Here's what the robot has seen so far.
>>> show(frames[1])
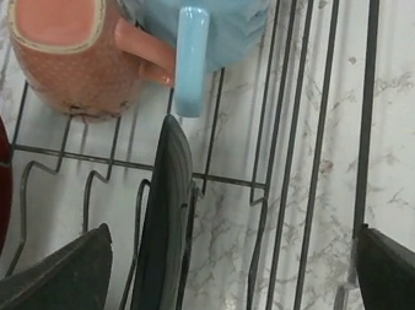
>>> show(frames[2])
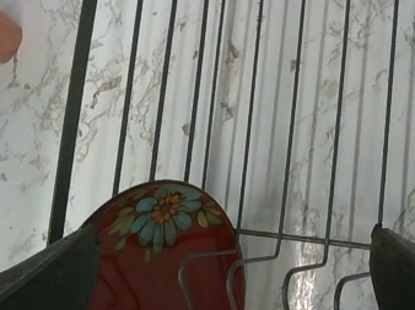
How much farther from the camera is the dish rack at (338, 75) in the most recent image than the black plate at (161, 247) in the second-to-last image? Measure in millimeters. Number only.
134

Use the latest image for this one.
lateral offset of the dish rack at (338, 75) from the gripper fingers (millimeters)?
right: 70

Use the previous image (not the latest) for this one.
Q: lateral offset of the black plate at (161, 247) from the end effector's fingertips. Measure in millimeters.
left: 28

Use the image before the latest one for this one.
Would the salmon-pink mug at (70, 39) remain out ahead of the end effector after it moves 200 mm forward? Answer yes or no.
no

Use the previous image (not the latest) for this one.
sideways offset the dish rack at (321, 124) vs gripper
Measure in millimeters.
right: 59

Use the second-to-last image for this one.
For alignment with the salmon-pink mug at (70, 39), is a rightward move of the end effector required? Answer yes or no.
no

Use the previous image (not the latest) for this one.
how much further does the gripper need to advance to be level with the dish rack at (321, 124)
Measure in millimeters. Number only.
157

